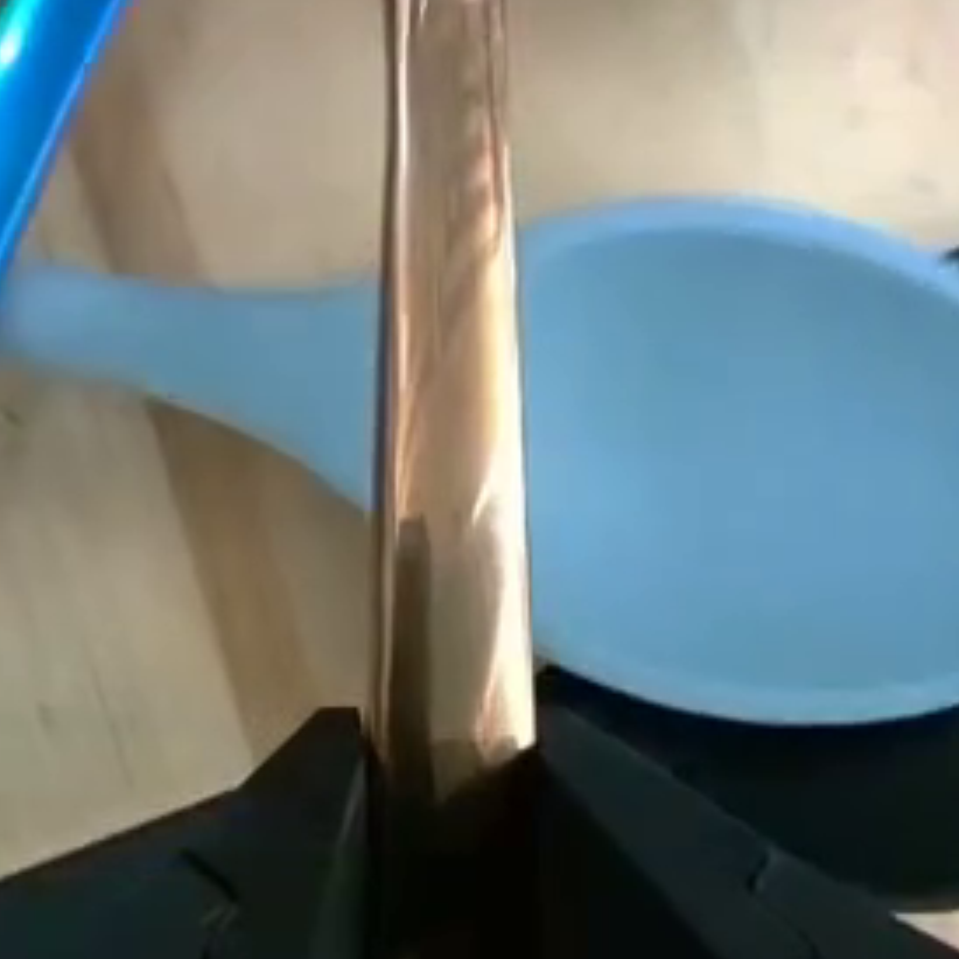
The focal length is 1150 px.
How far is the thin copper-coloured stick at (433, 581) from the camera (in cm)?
9.2
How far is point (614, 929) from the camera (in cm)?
7.6
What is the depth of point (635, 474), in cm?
12.8
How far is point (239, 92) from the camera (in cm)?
14.3
